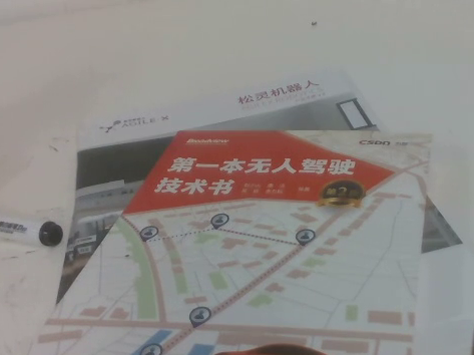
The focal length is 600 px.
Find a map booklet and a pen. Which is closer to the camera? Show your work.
Map booklet: at (228, 340), depth ≈ 28.6 cm
Pen: at (35, 233), depth ≈ 37.8 cm
Compare the depths: 28.6 < 37.8
Answer: map booklet
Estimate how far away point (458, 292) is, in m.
0.302
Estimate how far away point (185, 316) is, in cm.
30.1
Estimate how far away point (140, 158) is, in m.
0.439
